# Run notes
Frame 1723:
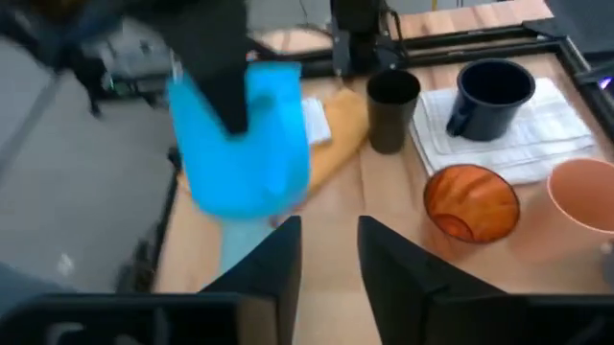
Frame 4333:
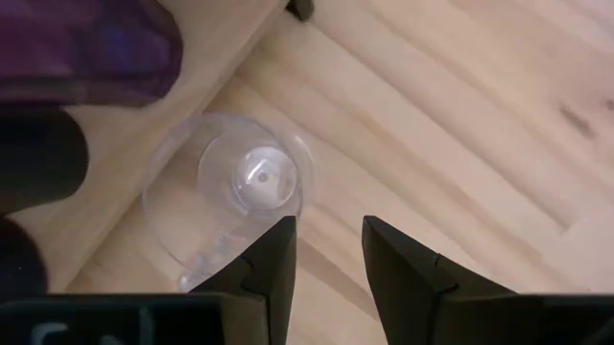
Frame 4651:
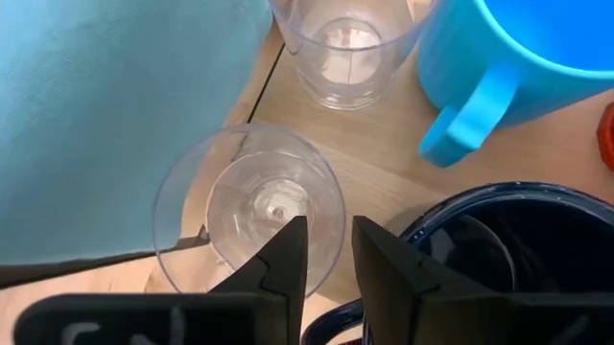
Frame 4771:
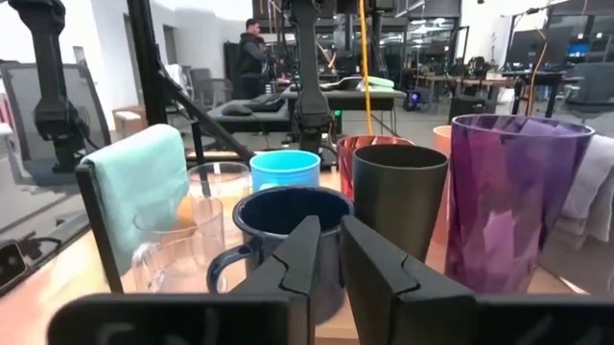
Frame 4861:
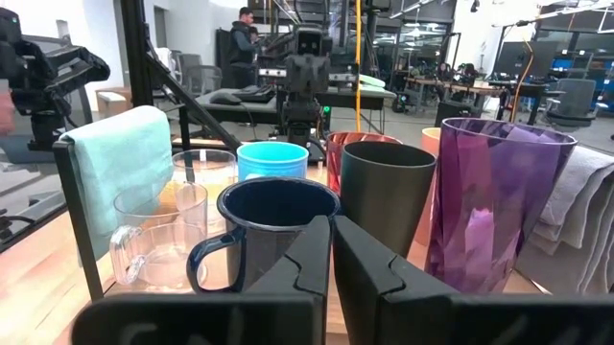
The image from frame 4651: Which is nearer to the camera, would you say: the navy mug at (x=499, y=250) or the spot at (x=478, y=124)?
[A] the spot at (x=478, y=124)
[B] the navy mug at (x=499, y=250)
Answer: [A]
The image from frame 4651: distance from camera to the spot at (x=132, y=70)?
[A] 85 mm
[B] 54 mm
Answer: [A]
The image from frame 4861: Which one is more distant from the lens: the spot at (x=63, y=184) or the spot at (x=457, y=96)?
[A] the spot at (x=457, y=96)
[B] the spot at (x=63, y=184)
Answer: [A]
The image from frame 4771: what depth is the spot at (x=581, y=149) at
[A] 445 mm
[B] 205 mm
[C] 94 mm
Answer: [B]
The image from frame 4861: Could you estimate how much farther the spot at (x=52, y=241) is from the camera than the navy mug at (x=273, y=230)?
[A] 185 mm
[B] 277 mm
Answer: [A]
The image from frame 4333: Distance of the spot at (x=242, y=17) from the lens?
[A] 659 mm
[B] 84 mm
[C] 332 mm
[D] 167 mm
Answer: [D]
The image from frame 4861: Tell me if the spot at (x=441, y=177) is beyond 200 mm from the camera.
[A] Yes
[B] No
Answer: [A]
